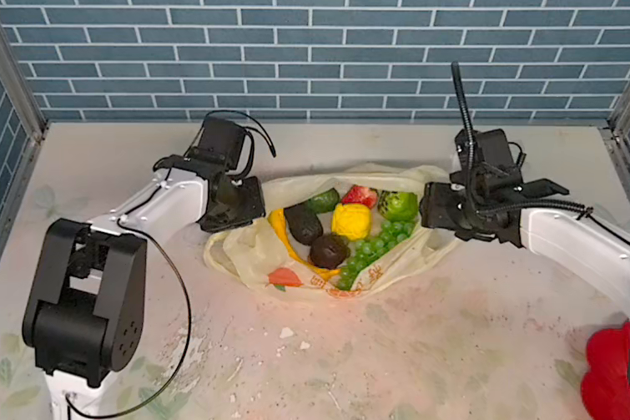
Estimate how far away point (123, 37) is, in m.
1.117
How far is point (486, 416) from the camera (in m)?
0.870
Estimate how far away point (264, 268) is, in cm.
98.2
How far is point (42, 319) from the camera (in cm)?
55.7
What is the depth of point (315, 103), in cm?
124.3
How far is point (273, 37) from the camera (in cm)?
111.3
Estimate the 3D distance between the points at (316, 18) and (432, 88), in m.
0.281
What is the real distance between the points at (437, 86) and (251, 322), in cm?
58.3
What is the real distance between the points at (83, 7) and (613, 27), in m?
0.936
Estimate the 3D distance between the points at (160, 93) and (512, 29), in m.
0.674
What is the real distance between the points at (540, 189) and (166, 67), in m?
0.736
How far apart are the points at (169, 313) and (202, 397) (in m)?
0.142
